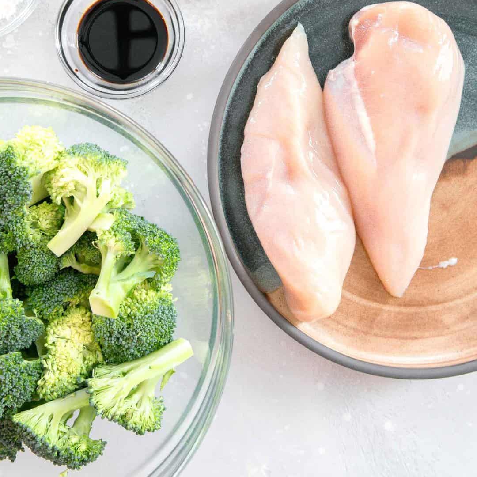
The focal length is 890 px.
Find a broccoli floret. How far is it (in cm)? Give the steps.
Position in the image: (81, 190)
Edges: (56, 255), (98, 147)
Size in pixels = sqrt((98 - 56)^2 + (255 - 147)^2) = 116 px
Actual size ≈ 6.7 cm
Depth = focal length * actual size / size in pixels = 890 * 6.7 / 116 = 51.4 cm
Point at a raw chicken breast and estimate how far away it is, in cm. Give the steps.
Position in the image: (297, 186)
Edges: (294, 30), (315, 319)
Size in pixels = sqrt((315 - 294)^2 + (319 - 30)^2) = 290 px
Actual size ≈ 18.0 cm
Depth = focal length * actual size / size in pixels = 890 * 18.0 / 290 = 55.2 cm
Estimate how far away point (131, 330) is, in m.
0.51
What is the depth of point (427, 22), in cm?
55.0
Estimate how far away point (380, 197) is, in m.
0.55
